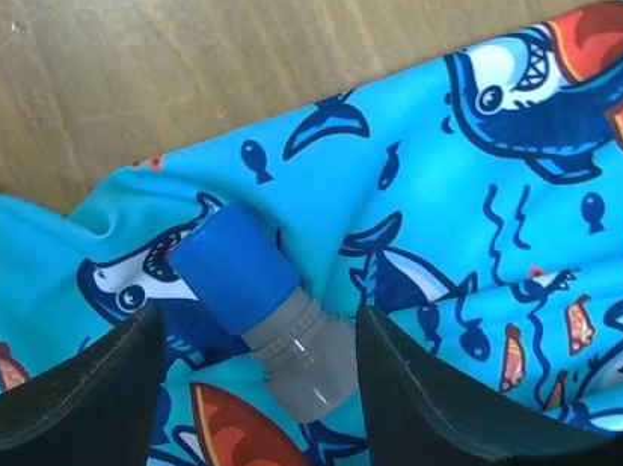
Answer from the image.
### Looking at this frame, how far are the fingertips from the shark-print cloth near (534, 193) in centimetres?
Approximately 10.1 cm.

